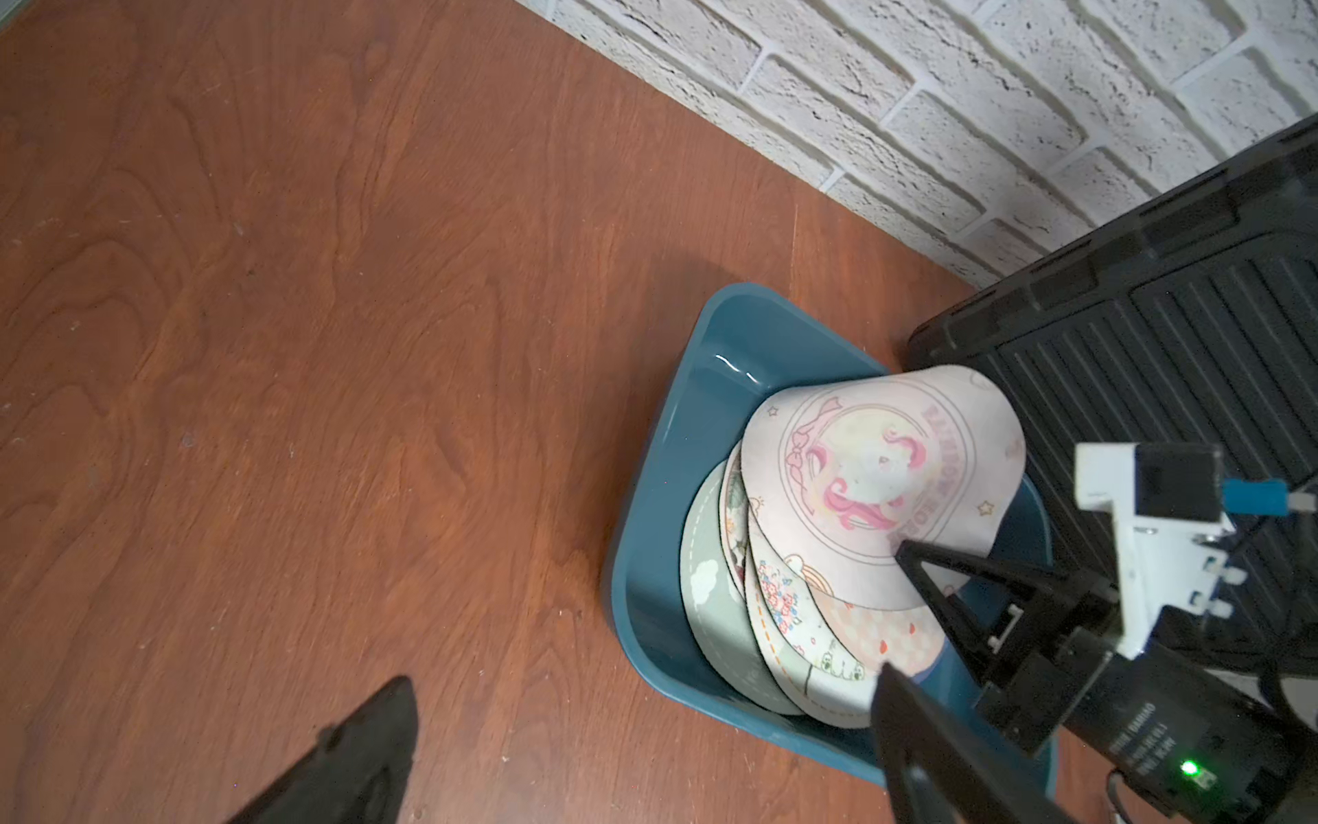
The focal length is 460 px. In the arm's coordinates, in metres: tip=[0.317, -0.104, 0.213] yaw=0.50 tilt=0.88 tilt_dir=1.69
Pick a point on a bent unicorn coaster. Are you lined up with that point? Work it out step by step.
Bent unicorn coaster: pixel (877, 471)
Spot straight below the gripper: (508, 626)
Error right in the picture ≈ 0.223 m
Error up in the picture ≈ 0.088 m
Picture right, in the arm's axes = (cos(yaw), sin(yaw)) = (cos(0.50), sin(0.50)) = (0.878, 0.479)
Picture up, in the arm's axes = (-sin(yaw), cos(yaw)) = (-0.479, 0.878)
Move = error right · picture right + error up · picture up = 0.223 · (0.878, 0.479) + 0.088 · (-0.479, 0.878) = (0.154, 0.184) m
Target = tip + move = (0.317, -0.104) + (0.154, 0.184) = (0.471, 0.080) m
Length of the move = √(0.154² + 0.184²) = 0.240 m
Lined up (within 0.02 m)? 0.240 ≥ 0.02, so no
